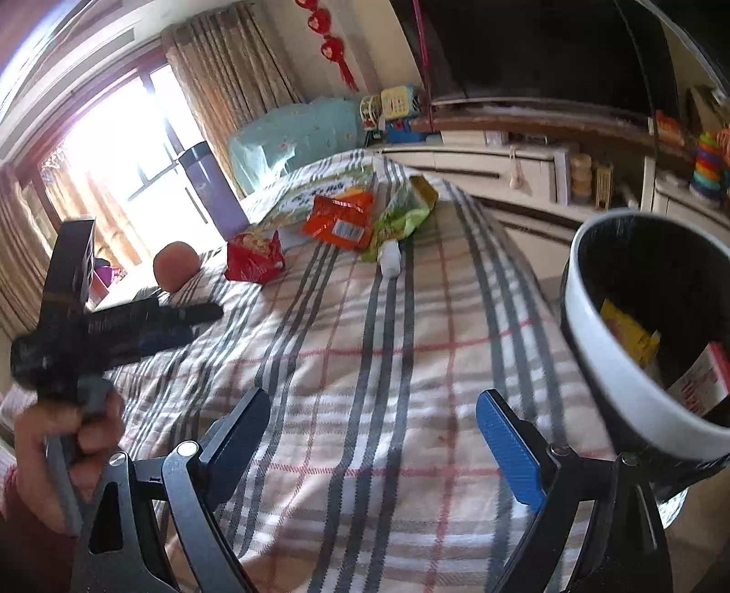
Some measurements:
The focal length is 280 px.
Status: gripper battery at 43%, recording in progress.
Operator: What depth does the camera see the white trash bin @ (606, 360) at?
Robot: I'd say 9.4 centimeters.
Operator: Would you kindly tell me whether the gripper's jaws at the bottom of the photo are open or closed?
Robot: The gripper's jaws are open.
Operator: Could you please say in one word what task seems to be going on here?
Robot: Tidying
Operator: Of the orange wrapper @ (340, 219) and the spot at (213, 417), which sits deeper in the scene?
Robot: The orange wrapper @ (340, 219) is farther.
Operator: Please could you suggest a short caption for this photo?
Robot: Gripper over a plaid-covered table
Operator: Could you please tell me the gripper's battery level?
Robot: 43%
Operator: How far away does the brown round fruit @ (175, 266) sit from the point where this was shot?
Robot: 38.7 centimeters.
